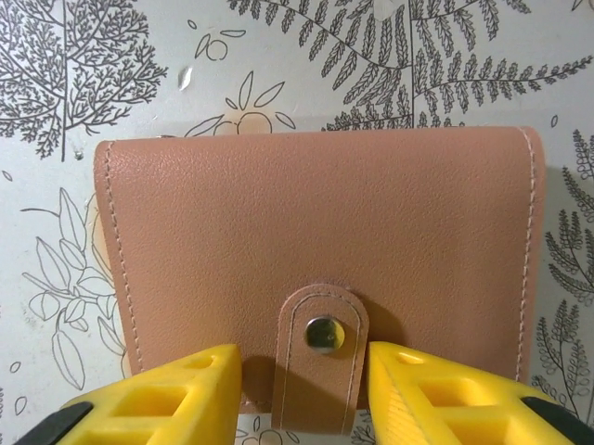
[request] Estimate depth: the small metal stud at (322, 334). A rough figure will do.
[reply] 8 centimeters
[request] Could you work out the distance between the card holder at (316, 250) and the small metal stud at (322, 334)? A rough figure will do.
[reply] 2 centimeters
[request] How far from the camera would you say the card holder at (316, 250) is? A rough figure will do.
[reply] 8 centimeters
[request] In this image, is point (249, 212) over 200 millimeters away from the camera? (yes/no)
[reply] No
